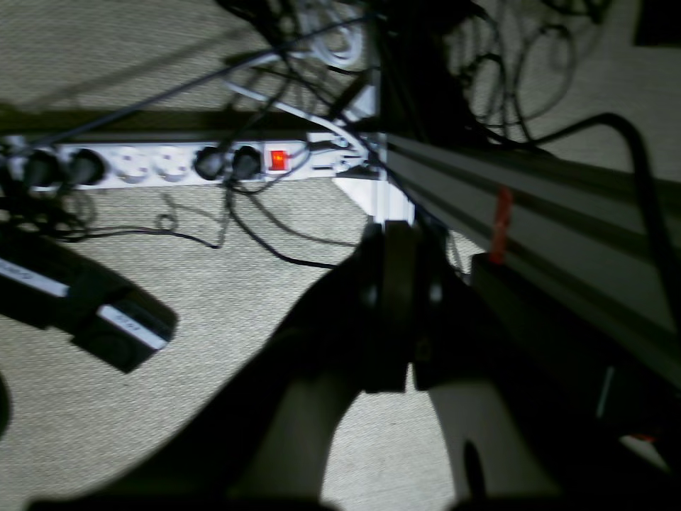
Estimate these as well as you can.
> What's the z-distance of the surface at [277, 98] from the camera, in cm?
54.8 centimetres
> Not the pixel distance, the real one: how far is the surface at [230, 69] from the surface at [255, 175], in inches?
5.8 inches
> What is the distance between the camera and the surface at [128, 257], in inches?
25.2 inches
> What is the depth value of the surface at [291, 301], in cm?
70.5 centimetres
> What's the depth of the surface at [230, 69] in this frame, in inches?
21.2 inches
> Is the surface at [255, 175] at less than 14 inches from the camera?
nope
